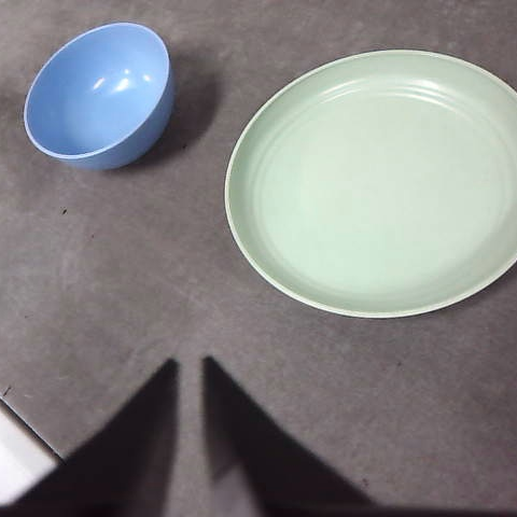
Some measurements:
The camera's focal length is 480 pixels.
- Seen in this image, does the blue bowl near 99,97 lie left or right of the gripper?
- left
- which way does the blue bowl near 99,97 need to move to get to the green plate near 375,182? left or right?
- right
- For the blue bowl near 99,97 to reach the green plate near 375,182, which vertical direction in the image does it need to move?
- down
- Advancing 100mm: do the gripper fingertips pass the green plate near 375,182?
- no
